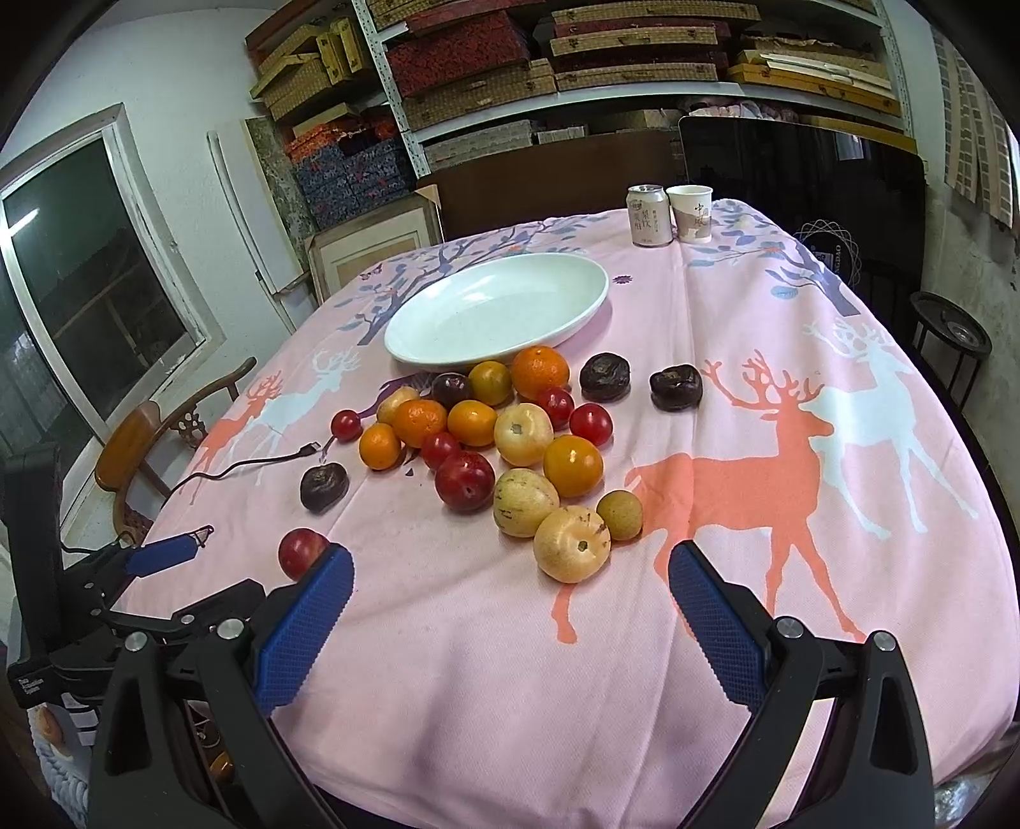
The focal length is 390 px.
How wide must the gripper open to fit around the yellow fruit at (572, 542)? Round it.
4 centimetres.
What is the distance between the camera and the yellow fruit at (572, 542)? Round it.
19 centimetres.
